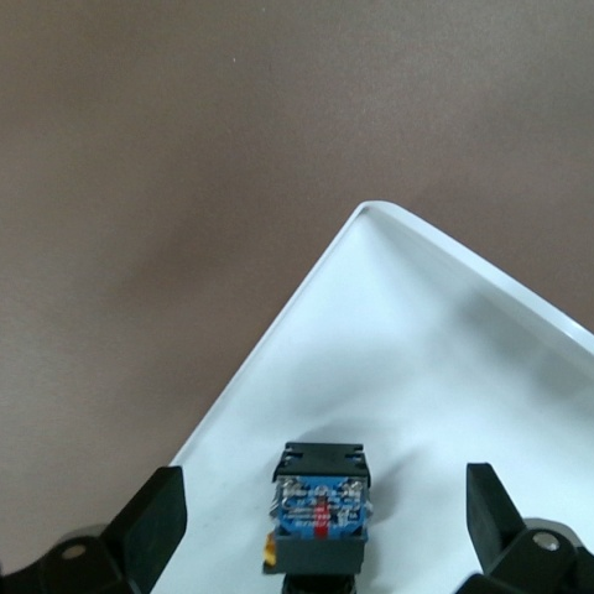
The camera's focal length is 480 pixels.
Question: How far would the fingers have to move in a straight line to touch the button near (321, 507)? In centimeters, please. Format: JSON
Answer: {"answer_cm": 1.5}

